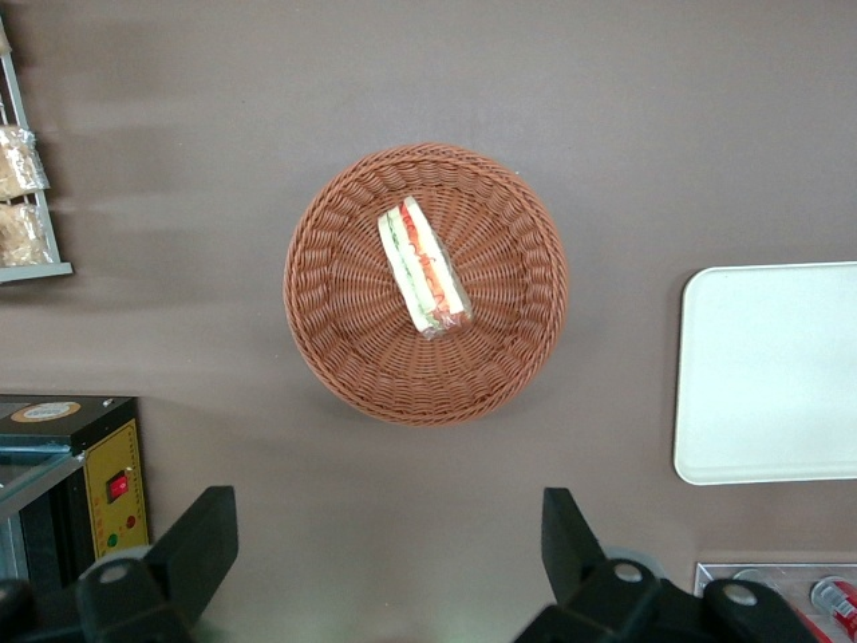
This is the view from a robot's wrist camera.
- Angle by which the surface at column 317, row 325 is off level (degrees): 57 deg
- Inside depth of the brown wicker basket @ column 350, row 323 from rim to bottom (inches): 1.8 inches
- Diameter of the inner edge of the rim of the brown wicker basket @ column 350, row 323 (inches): 10.8 inches
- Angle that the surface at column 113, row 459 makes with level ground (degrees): 89 deg
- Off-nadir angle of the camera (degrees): 11 deg
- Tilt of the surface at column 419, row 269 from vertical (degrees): 47 deg
